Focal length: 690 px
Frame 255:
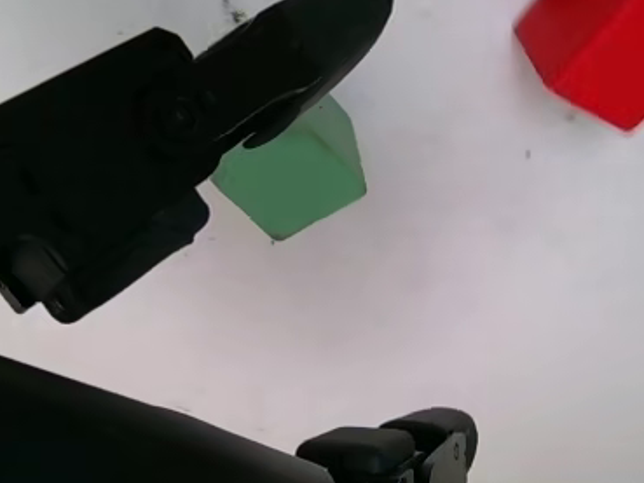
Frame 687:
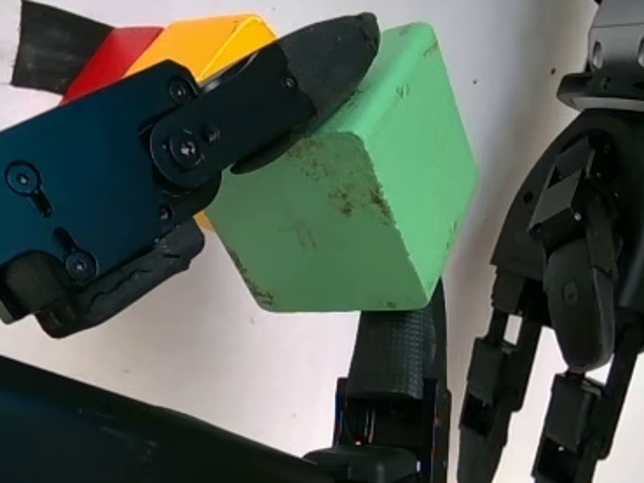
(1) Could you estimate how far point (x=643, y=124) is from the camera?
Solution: 30.8 cm
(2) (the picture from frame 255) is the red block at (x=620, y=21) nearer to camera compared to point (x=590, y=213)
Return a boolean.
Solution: true
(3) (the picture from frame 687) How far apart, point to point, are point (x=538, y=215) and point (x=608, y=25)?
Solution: 10.1 cm
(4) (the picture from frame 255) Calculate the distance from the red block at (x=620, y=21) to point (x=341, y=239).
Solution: 17.7 cm
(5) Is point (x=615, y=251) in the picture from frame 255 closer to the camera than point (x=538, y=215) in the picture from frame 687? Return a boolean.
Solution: false
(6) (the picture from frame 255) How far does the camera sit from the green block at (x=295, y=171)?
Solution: 27.3 cm
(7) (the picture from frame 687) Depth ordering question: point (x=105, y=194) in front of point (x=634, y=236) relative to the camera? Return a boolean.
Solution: true
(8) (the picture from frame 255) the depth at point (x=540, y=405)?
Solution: 52.3 cm
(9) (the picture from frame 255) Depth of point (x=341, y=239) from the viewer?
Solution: 37.9 cm
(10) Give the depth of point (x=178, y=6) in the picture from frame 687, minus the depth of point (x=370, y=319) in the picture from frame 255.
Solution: -15.5 cm
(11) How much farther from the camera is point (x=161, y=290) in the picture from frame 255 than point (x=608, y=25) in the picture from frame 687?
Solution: 6.5 cm
